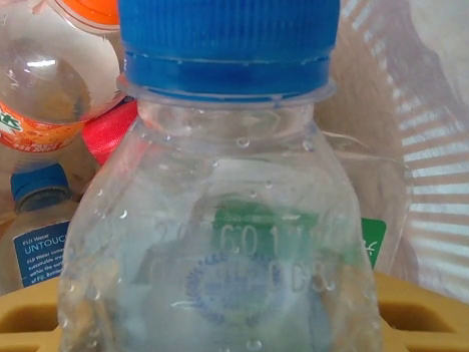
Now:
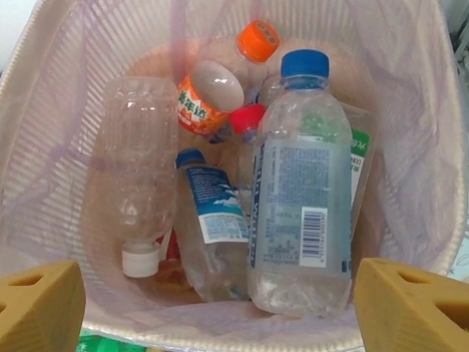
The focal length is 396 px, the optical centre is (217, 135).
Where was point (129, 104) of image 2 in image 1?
out of view
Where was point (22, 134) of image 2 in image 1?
out of view
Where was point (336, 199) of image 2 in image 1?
out of view
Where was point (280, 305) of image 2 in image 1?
out of view
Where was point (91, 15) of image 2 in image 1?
out of view
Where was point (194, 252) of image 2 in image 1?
out of view
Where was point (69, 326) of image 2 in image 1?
on the gripper
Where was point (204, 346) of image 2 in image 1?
out of view
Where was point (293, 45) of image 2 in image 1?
out of view
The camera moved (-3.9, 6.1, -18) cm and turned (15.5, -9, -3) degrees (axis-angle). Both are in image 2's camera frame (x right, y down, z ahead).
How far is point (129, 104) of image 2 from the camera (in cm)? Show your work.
Same point in image 1: out of view, so can't triangulate
Estimated depth ≈ 30.8 cm
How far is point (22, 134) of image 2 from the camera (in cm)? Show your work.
Same point in image 1: out of view, so can't triangulate
Estimated depth ≈ 24.3 cm
